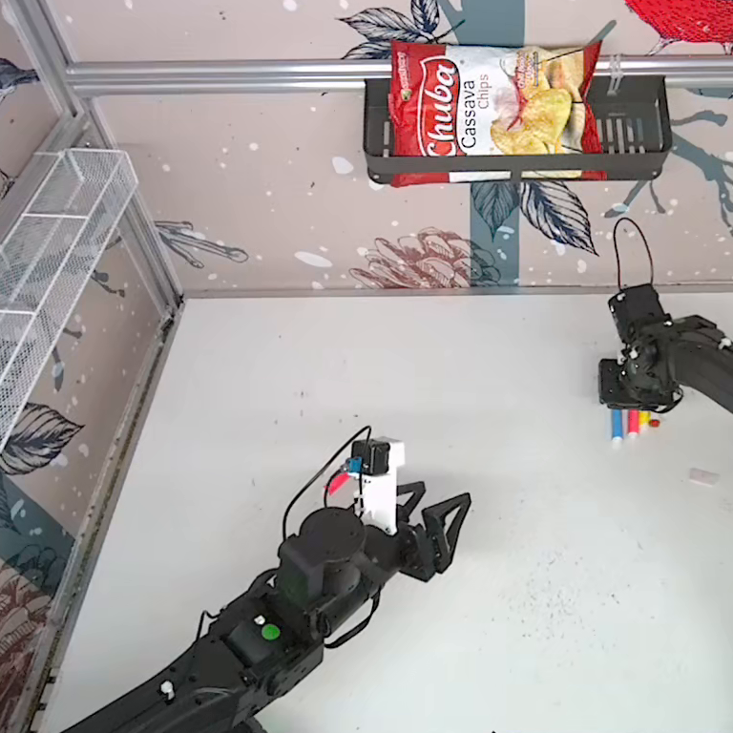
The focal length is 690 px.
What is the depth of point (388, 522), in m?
0.689
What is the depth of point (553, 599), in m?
0.884
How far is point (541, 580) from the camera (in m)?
0.904
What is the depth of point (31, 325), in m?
0.714
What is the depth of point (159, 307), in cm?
126.0
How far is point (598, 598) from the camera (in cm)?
88.2
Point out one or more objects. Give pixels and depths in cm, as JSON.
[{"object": "white wire mesh shelf", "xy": [37, 258], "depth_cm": 84.7}]
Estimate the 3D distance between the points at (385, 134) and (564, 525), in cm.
59.2
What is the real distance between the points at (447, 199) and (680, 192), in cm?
38.3
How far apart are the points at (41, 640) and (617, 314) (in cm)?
86.2
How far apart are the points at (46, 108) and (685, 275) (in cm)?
104.9
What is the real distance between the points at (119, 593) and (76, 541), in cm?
15.0
